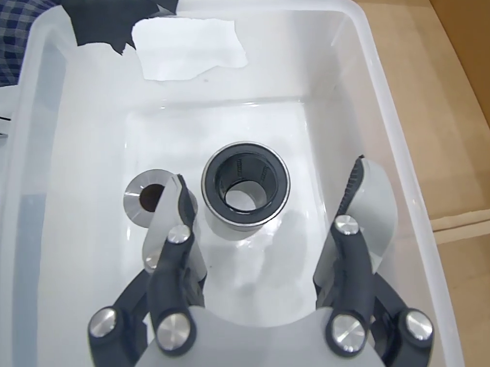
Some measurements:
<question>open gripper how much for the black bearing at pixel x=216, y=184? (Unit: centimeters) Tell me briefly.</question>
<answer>The width across the black bearing at pixel x=216, y=184 works out to 5.2 centimeters.</answer>
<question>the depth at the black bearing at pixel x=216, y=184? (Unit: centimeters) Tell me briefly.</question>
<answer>From the viewpoint of this photo, the black bearing at pixel x=216, y=184 is 13.9 centimeters away.</answer>
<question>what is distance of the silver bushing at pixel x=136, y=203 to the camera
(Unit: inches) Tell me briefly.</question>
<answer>Along the camera's viewing axis, the silver bushing at pixel x=136, y=203 is 5.7 inches out.</answer>
